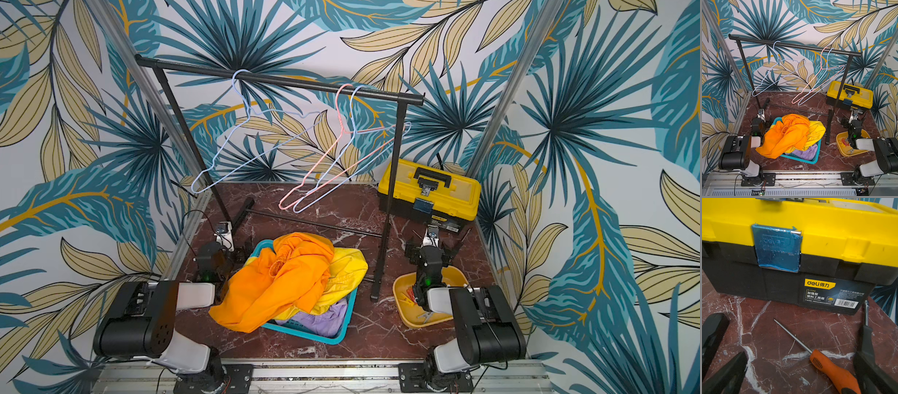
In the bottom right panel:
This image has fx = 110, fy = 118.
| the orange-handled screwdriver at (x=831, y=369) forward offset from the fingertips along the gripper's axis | 3 cm |
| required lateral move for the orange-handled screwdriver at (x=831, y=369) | Right |
